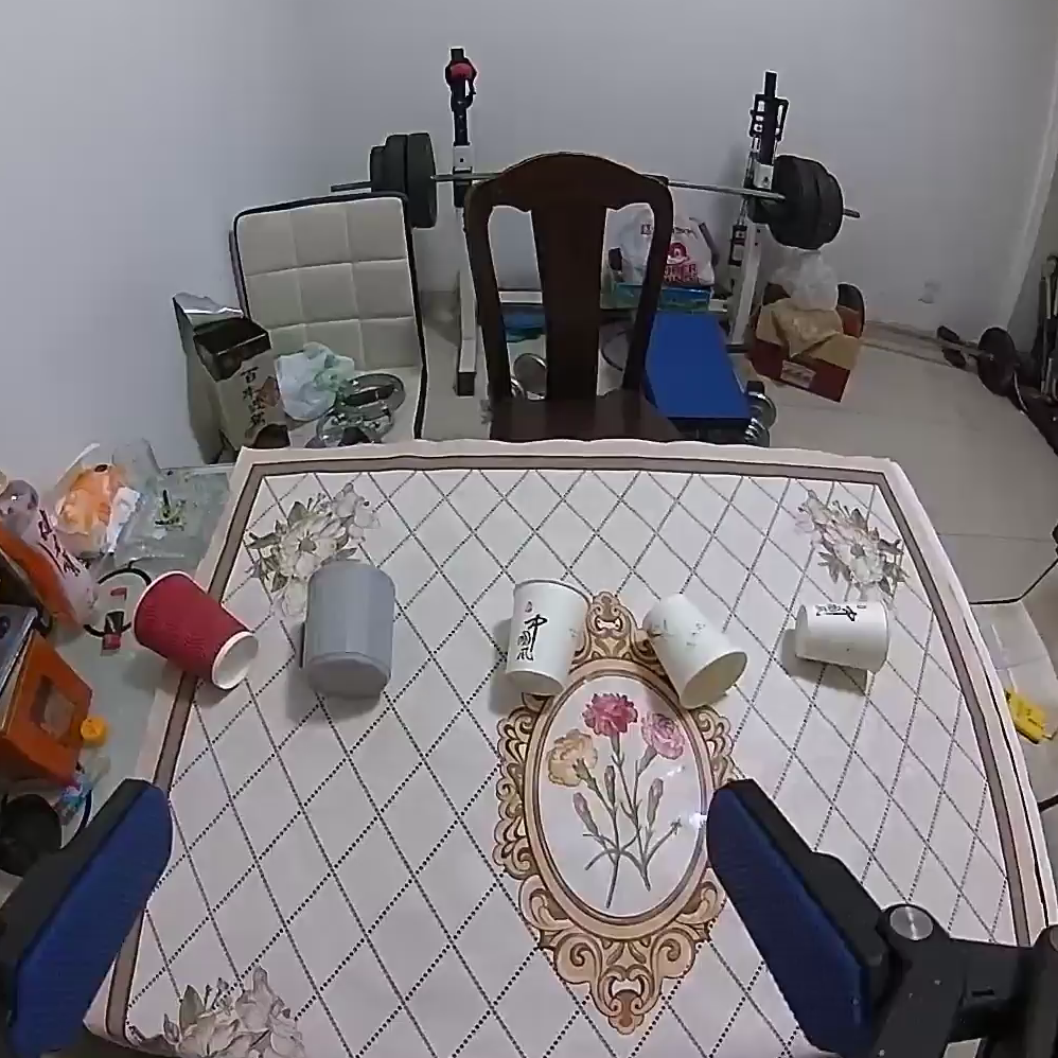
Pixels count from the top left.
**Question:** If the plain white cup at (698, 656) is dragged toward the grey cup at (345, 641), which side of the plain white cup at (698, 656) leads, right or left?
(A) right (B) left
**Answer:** (B)

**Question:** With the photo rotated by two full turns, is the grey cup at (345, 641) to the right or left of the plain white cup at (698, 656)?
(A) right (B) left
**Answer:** (B)

